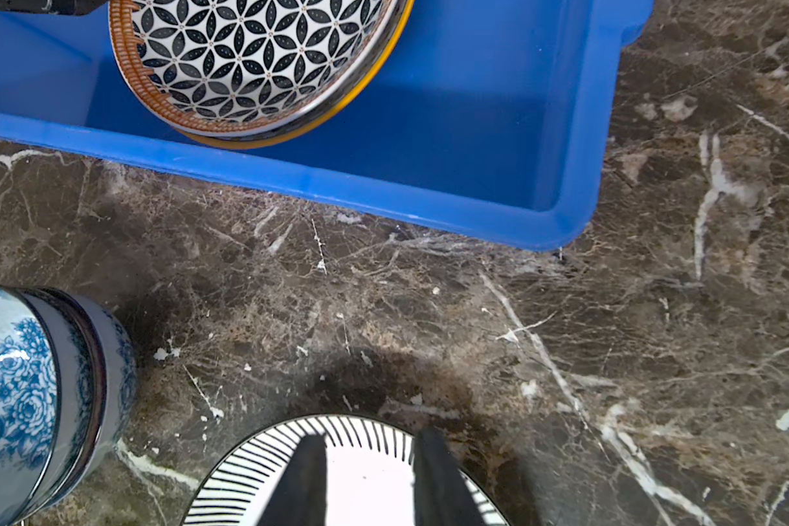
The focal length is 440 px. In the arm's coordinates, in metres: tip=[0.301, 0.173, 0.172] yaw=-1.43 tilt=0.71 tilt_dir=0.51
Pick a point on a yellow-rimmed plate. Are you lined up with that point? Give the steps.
Yellow-rimmed plate: at (369, 64)
Spot straight below the gripper: (450, 354)
Offset right in the picture ≈ -0.032 m
Offset up in the picture ≈ 0.147 m
Picture right, in the arm's axes = (cos(yaw), sin(yaw)) = (cos(-1.43), sin(-1.43)) = (0.140, -0.990)
Picture up, in the arm's axes = (-sin(yaw), cos(yaw)) = (0.990, 0.140)
Move = offset right × picture right + offset up × picture up = -0.032 × (0.140, -0.990) + 0.147 × (0.990, 0.140) = (0.141, 0.052) m
Target = tip + move = (0.301, 0.173) + (0.141, 0.052) = (0.442, 0.225) m
Length of the move = √(0.141² + 0.052²) = 0.150 m
Lined up (within 0.02 m)? 0.150 ≥ 0.02, so no
